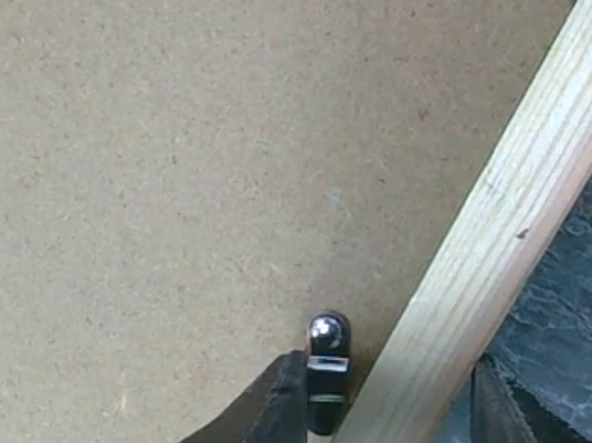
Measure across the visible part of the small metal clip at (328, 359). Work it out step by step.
Actual size ≈ 2.3 cm
Opposite edges: (328, 311), (328, 434)
Apparent size = 434 − 311 = 123 px
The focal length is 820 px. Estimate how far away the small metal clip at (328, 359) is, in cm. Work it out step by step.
Distance from the camera = focal length × actual size / apparent size = 820 × 2.3 / 123 = 15.3 cm
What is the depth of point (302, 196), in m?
0.146
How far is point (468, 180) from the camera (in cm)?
14.1
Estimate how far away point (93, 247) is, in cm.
15.4
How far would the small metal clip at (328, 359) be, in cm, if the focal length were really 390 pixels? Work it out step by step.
Distance from the camera = focal length × actual size / apparent size = 390 × 2.3 / 123 = 7.3 cm
